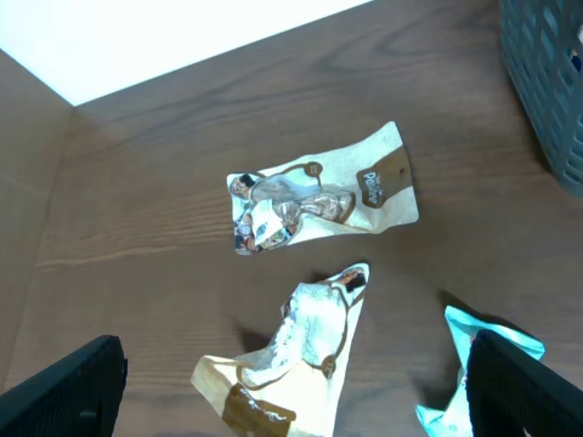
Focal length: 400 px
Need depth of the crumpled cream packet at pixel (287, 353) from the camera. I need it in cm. 37.6
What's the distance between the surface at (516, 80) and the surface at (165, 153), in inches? 19.3
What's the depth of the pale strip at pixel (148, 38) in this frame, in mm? 653
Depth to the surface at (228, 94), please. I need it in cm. 63.1
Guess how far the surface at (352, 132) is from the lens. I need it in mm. 520
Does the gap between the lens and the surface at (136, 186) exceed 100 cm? no
